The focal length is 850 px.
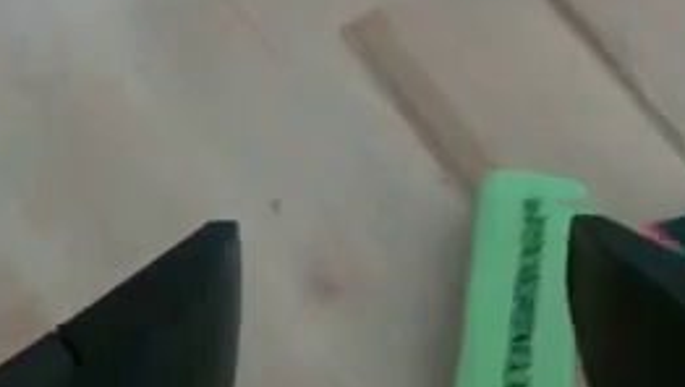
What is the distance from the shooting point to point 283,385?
0.177 metres

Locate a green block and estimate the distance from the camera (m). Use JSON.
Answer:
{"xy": [511, 328], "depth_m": 0.166}

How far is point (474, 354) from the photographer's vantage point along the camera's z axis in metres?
0.166

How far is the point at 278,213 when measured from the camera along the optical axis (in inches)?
7.32

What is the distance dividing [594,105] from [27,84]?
0.130 meters

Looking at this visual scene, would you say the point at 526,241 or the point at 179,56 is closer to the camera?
the point at 526,241

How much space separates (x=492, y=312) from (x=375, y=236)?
30mm

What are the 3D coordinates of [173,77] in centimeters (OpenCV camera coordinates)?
(-3.9, -2.7, 19.7)

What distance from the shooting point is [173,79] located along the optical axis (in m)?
0.196

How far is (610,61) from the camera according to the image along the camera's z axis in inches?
7.42

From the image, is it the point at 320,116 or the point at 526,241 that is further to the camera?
the point at 320,116

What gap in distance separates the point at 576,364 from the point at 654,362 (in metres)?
0.083

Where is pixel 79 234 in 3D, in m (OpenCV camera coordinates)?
(-0.058, 0.009, 0.189)

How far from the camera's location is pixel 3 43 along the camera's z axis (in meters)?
0.203

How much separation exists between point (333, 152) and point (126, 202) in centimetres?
4.7

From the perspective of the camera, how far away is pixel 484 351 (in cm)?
16.6

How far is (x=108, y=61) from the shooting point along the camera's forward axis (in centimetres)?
19.9
